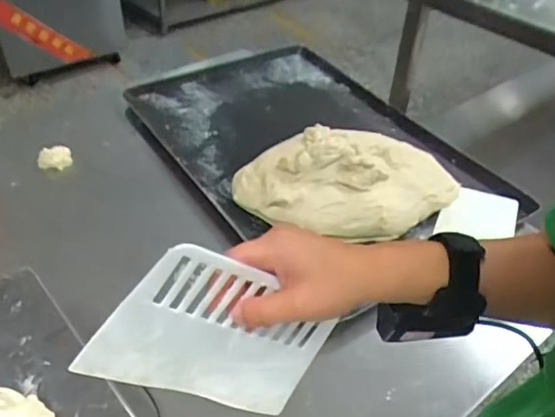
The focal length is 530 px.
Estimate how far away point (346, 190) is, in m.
0.709
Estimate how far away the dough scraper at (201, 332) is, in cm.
37.3
